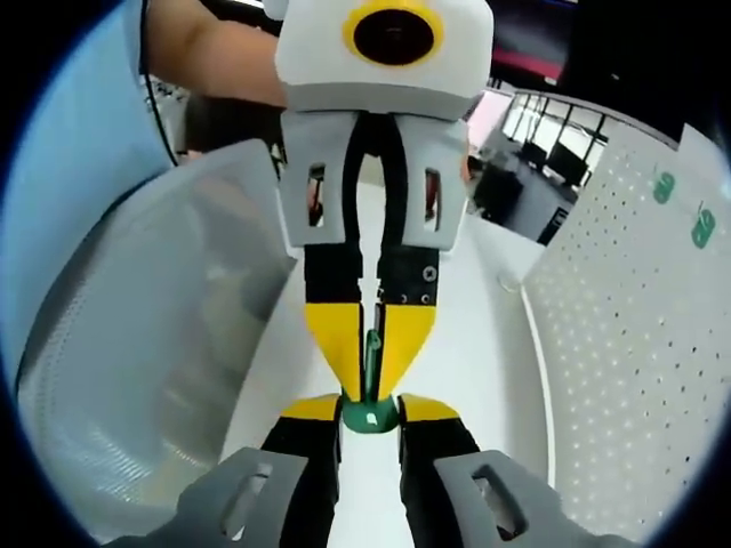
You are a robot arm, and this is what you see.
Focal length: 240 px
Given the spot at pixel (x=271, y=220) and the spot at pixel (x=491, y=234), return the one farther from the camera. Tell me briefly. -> The spot at pixel (x=491, y=234) is further away.
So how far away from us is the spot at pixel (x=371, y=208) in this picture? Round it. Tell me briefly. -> About 46cm from the camera.
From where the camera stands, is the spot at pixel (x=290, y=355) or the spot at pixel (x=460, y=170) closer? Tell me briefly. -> I'd say the spot at pixel (x=460, y=170).
